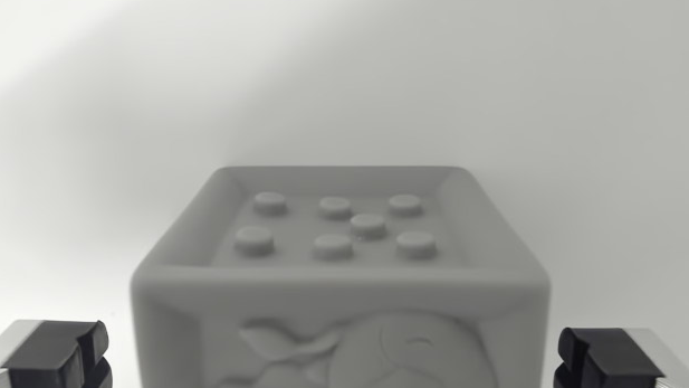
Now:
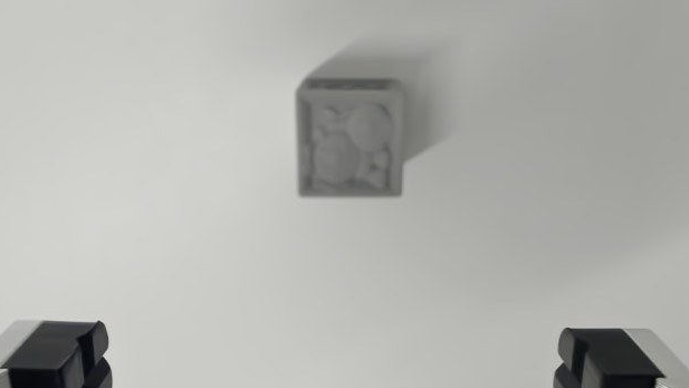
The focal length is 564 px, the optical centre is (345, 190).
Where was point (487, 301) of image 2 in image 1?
out of view
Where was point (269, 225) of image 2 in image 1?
out of view
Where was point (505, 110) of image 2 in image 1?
out of view
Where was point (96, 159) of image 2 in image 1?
out of view
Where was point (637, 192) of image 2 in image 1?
out of view
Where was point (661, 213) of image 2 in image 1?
out of view
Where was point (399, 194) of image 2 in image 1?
out of view
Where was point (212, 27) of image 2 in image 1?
out of view
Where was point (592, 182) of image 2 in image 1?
out of view
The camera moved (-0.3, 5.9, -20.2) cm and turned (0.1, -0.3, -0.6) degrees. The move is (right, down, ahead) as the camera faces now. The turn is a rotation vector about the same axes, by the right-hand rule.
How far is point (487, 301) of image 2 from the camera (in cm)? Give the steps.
Same point in image 1: out of view, so can't triangulate
Estimated depth ≈ 35.9 cm
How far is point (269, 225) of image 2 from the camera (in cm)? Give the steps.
Same point in image 1: out of view, so can't triangulate
Estimated depth ≈ 34.5 cm
